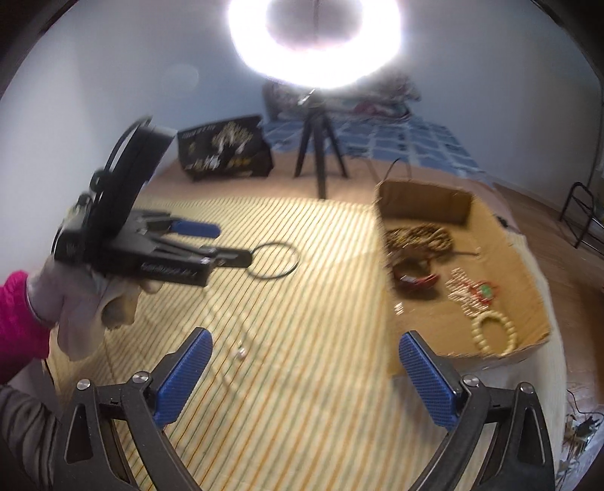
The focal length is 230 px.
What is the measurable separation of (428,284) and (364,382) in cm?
12.9

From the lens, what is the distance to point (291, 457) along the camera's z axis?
0.452 feet

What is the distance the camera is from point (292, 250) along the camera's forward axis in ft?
1.021

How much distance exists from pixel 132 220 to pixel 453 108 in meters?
1.749

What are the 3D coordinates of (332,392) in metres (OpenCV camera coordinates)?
(0.026, 0.113, 0.178)

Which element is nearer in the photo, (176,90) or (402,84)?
(176,90)

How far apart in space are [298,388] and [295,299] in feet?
0.326

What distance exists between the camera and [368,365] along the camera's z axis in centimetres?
19.3

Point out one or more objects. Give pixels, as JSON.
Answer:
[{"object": "bangle", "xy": [274, 261]}, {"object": "red bracelet", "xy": [415, 278]}]

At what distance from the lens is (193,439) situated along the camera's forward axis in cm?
14.6

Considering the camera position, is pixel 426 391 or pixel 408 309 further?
pixel 408 309

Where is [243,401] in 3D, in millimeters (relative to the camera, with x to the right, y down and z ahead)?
(-53, 124, 176)

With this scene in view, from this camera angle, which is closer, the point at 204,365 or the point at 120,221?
the point at 204,365

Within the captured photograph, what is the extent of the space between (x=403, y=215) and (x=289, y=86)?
1053 millimetres

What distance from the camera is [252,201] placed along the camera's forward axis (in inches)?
16.21

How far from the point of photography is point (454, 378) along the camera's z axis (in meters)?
0.067

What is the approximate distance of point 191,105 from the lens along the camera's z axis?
2.092 ft

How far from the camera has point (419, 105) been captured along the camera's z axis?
113.7cm
